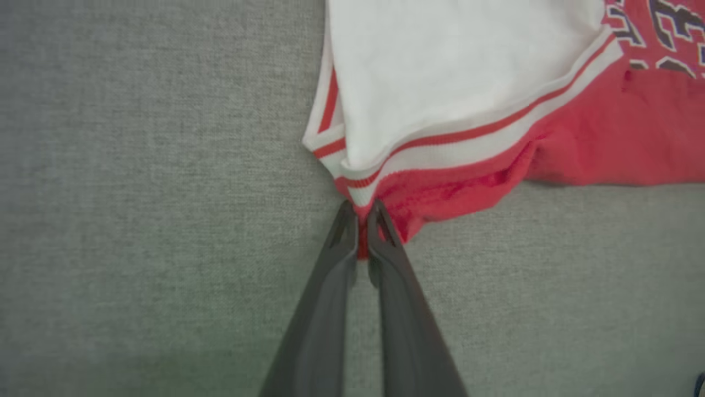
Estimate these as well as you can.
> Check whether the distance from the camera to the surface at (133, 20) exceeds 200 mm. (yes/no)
No
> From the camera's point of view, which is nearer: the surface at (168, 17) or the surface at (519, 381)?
The surface at (168, 17)
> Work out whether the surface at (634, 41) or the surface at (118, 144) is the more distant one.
The surface at (634, 41)
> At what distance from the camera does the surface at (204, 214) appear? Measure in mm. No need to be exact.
94 mm
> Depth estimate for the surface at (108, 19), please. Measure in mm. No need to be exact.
94 mm
